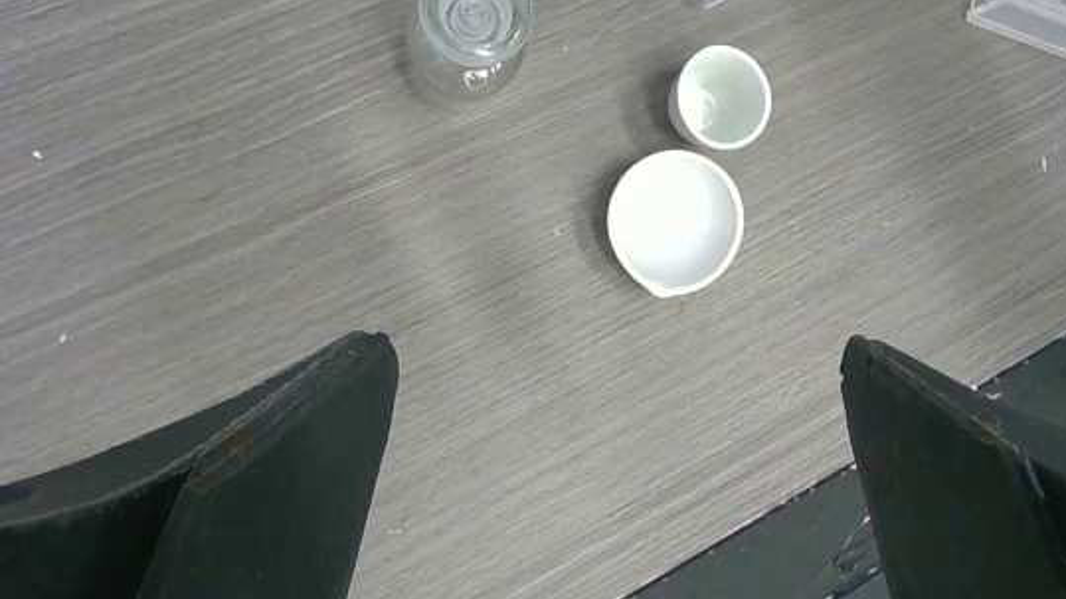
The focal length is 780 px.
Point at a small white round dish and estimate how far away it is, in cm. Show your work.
Position in the image: (675, 212)
Endpoints: (626, 172), (724, 270)
Size in pixels = √((724 − 626)² + (270 − 172)²) = 139 px
Real size ≈ 6.5 cm
Distance = focal length × real size / size in pixels = 780 × 6.5 / 139 = 36.5 cm
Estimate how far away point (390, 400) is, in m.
0.15
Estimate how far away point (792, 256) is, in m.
0.40
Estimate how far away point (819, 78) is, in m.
0.40
